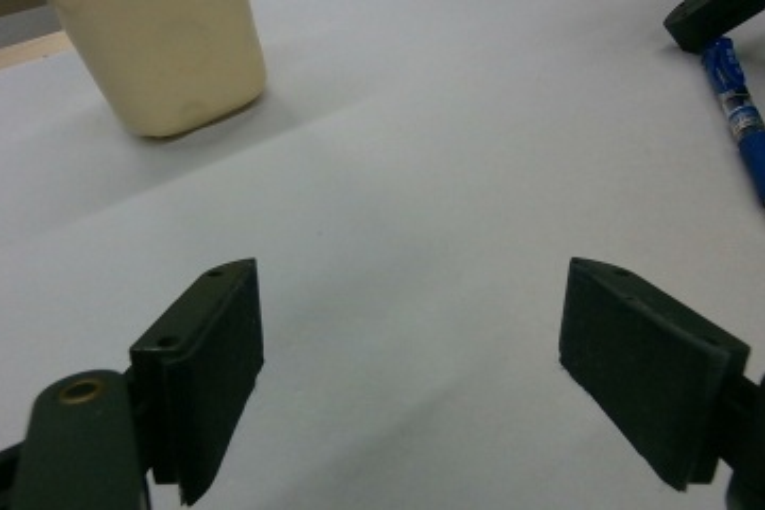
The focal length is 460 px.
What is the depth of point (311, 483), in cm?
13.6
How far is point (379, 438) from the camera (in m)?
0.14
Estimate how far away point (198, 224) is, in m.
0.21
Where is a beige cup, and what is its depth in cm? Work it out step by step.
Pixel: (168, 52)
Opposite edges: (90, 68), (264, 68)
Apparent size = 264 - 90 = 174 px
Actual size: about 8.3 cm
Depth = focal length * actual size / apparent size = 460 * 8.3 / 174 = 21.9 cm
